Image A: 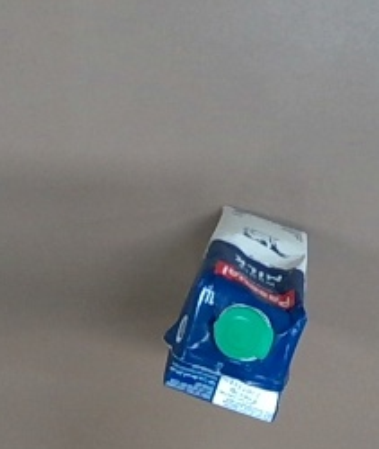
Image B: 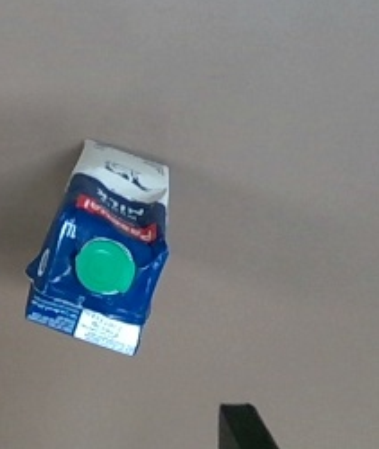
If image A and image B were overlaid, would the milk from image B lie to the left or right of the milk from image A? Left.
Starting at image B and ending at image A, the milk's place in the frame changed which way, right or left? Right.
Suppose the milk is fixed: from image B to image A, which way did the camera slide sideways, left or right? Left.
